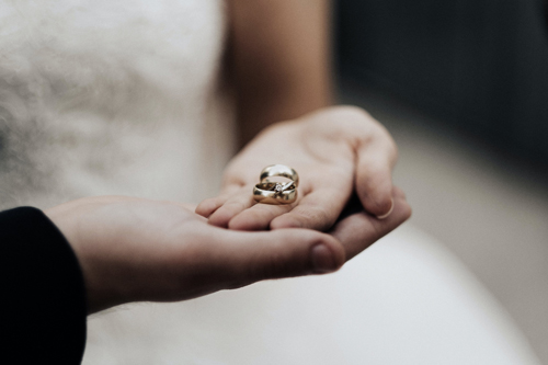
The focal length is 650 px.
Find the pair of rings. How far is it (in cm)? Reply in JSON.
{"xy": [276, 187], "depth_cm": 31.5}
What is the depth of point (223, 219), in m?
0.28
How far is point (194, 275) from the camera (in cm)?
26.5
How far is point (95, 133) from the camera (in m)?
0.42
